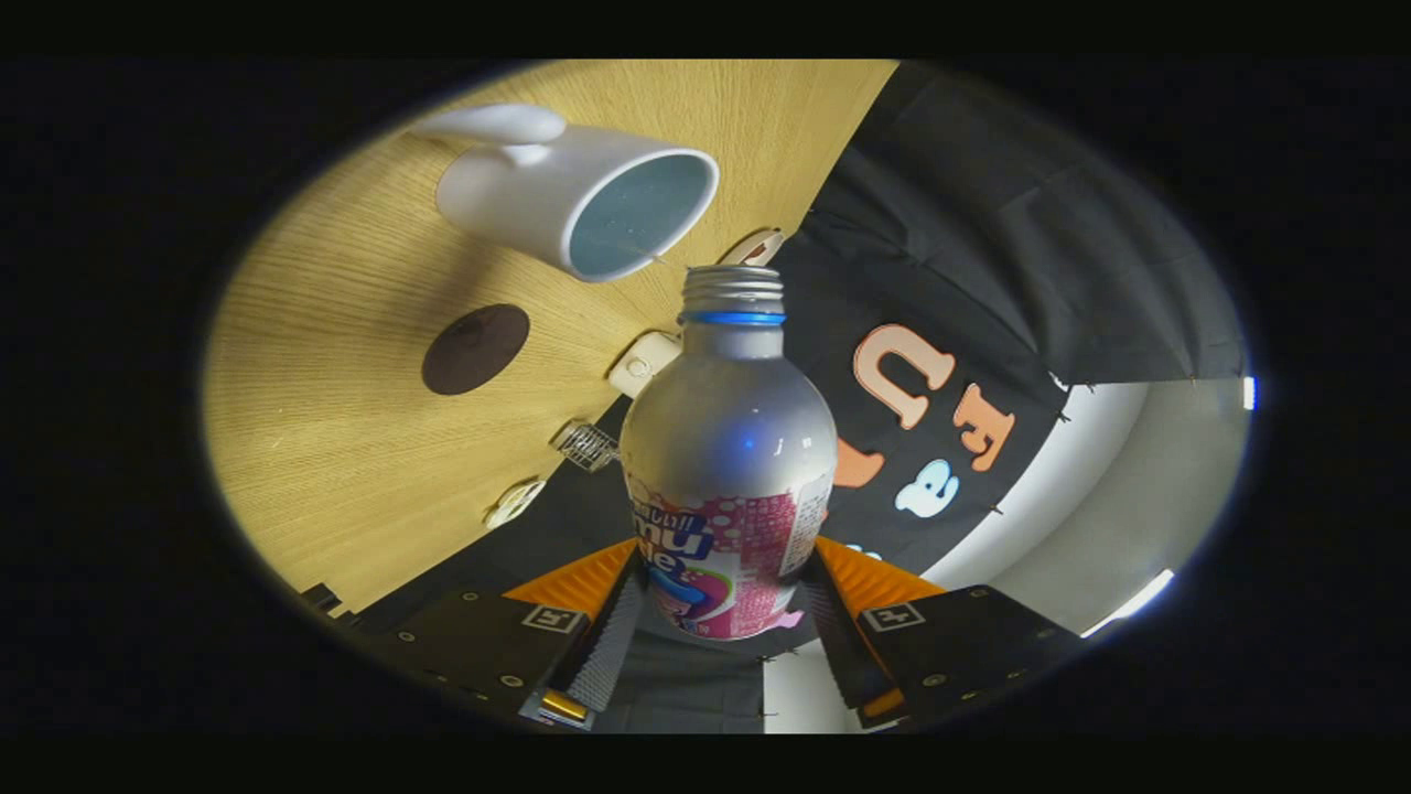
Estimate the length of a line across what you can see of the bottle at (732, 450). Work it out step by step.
Real span ≈ 6.3 cm
Endpoints: (624, 471), (836, 431)
Apparent span = √((836 - 624)² + (471 - 431)²) = 216 px
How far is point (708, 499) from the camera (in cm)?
8.9
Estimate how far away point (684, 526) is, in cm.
9.5
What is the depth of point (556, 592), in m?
0.089
